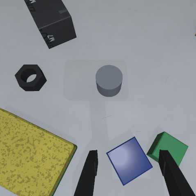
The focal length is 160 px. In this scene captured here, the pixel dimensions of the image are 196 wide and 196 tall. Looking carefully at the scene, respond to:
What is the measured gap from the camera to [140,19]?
26.9 cm

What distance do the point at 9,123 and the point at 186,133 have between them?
214 mm

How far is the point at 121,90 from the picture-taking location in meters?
0.228

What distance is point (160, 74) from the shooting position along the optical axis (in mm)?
233

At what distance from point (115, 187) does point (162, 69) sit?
169 mm

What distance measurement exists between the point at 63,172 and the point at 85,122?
6.3 cm

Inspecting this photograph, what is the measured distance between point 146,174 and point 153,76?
0.130 meters

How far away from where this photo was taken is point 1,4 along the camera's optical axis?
0.962ft

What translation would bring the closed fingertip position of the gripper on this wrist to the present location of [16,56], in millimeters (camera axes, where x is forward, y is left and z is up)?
(92, 152, 121)

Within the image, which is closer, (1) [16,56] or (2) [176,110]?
(2) [176,110]

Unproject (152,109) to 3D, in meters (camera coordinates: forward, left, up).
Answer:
(0.216, -0.073, -0.015)

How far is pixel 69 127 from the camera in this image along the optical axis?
215 millimetres

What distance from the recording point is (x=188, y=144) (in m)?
0.199

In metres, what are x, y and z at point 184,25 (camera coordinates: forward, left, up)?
(0.260, -0.141, 0.119)

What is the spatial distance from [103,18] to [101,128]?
18.1 cm

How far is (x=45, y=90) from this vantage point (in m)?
0.234

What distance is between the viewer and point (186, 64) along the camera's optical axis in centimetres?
23.6

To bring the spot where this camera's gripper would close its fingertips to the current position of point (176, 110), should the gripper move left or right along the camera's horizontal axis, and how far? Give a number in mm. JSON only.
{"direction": "right", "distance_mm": 75}

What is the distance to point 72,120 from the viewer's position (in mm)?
217

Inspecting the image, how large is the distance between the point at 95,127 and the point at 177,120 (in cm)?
10.8

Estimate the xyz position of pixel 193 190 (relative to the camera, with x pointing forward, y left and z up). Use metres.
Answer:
(0.182, -0.109, -0.105)
